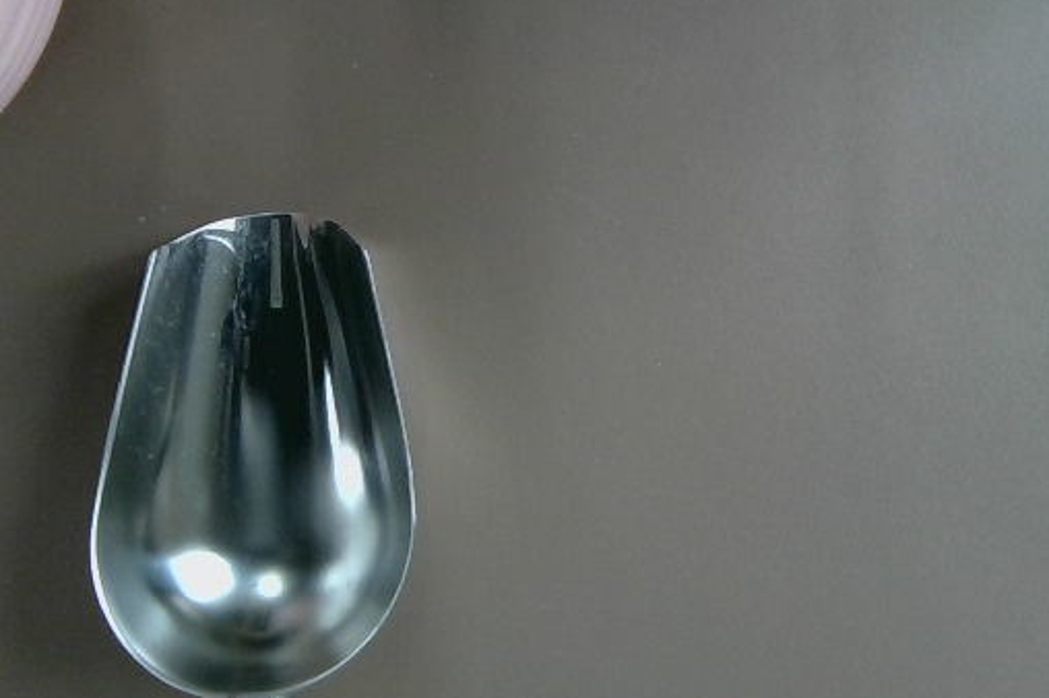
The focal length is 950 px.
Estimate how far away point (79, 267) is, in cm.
32.8
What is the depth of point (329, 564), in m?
0.308
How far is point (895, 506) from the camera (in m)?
0.343
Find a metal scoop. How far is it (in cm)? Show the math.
Location: (259, 461)
Edge pixels: (100, 471), (409, 471)
Apparent size = 409 - 100 = 309 px
True size ≈ 9.5 cm
Distance = focal length × true size / apparent size = 950 × 9.5 / 309 = 29.2 cm
